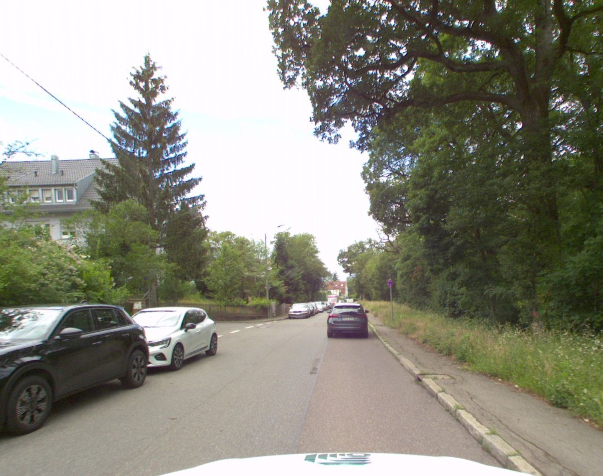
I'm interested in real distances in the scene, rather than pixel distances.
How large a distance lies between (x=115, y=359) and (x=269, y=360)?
4.38 metres

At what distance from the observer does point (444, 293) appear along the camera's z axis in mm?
27085

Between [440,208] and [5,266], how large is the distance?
17561 millimetres

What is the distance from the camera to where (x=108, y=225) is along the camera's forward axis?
15.5m

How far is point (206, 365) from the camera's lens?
9.72 metres

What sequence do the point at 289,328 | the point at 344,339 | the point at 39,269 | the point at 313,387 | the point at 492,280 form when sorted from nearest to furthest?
1. the point at 313,387
2. the point at 39,269
3. the point at 344,339
4. the point at 492,280
5. the point at 289,328

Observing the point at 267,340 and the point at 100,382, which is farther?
the point at 267,340

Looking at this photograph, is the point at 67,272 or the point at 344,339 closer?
the point at 67,272

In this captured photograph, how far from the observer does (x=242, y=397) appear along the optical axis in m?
6.23

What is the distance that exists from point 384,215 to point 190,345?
77.7 feet

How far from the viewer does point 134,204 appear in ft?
49.7

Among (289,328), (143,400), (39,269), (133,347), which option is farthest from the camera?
(289,328)

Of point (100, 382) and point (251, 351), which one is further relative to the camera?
point (251, 351)

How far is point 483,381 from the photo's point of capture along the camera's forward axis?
670cm

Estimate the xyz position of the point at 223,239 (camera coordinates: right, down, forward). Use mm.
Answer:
(-7056, 311, 38625)

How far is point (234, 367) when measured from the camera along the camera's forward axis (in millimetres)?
9457

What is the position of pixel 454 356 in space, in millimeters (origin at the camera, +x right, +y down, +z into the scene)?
(3819, 2893, 9560)

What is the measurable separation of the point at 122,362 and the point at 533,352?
23.4 ft

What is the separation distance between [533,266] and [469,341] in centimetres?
496

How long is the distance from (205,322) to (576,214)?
12656 mm

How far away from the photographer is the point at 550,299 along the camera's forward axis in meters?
12.1

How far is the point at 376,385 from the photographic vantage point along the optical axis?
694 centimetres

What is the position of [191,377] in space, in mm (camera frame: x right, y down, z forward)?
(-2217, 2828, 8174)
